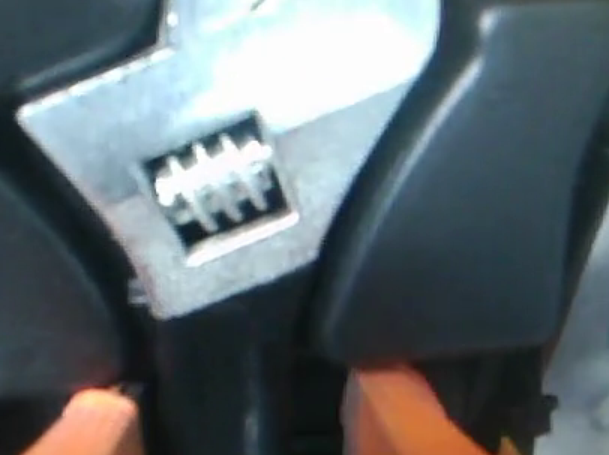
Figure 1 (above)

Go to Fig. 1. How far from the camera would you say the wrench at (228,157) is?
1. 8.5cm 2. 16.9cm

1

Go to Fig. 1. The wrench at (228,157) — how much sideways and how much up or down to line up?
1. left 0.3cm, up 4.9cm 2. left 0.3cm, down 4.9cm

1

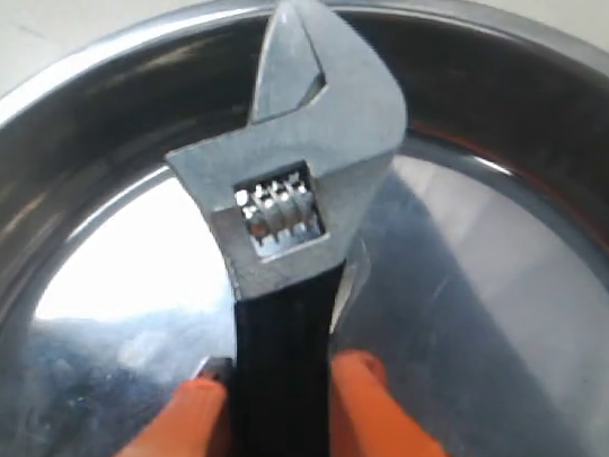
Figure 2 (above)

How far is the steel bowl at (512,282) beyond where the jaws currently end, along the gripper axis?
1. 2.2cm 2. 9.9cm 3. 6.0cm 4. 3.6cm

1

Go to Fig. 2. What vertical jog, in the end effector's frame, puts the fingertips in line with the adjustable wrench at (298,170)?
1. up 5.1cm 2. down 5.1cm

1

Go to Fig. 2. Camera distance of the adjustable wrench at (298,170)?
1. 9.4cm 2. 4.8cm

1

